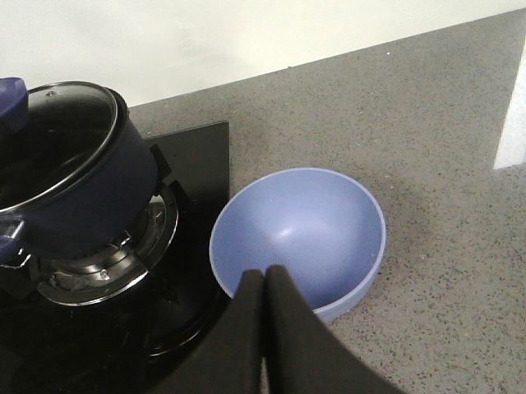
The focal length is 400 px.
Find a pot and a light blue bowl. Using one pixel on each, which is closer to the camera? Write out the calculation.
Pot: at (79, 167), depth ≈ 33.5 cm
Light blue bowl: at (311, 221), depth ≈ 41.8 cm
Comparison: 33.5 < 41.8
Answer: pot
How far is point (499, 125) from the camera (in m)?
0.463
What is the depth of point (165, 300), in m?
0.409
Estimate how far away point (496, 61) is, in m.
0.537
